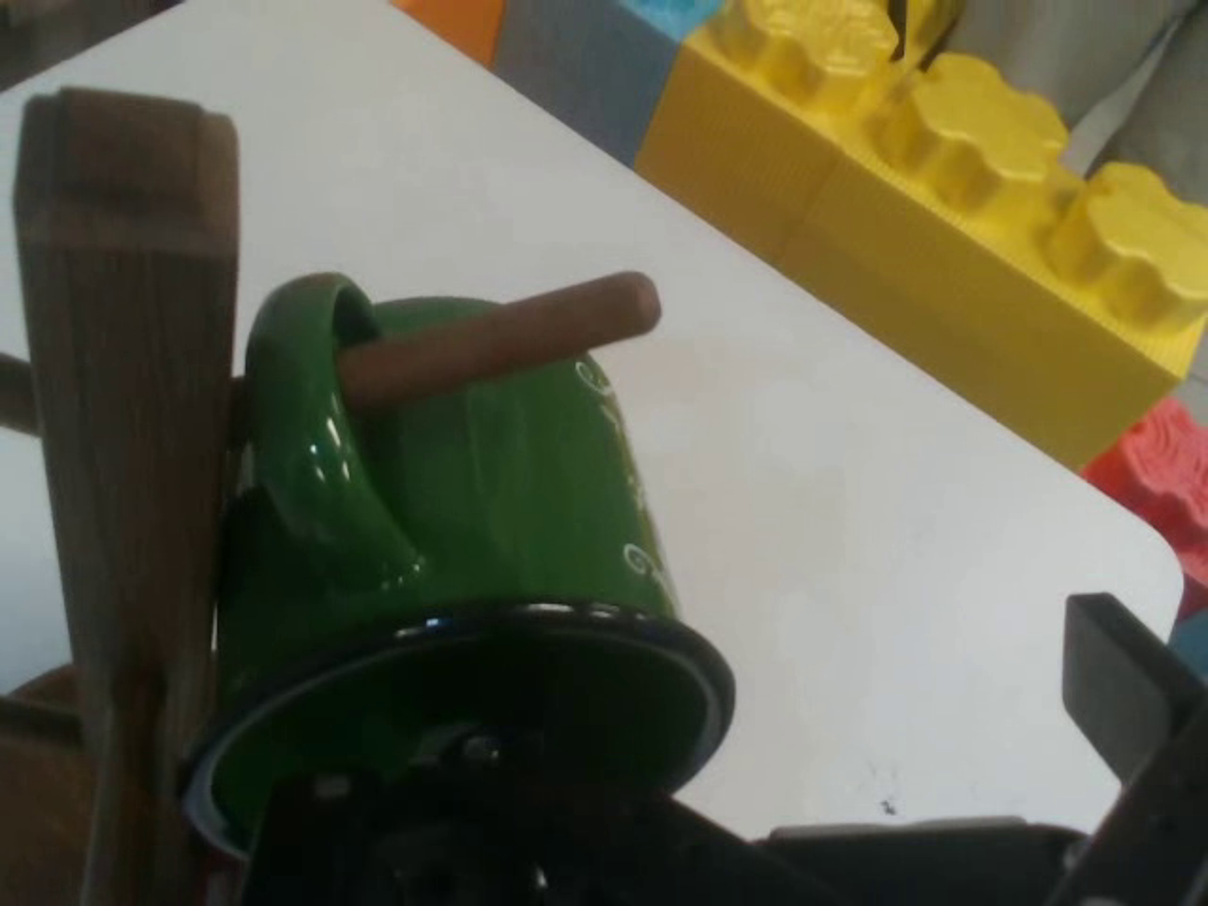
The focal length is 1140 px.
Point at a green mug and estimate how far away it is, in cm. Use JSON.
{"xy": [446, 580], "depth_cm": 16.4}
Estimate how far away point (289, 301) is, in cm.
16.7
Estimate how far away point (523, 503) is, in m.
0.178
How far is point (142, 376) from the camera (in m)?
0.139
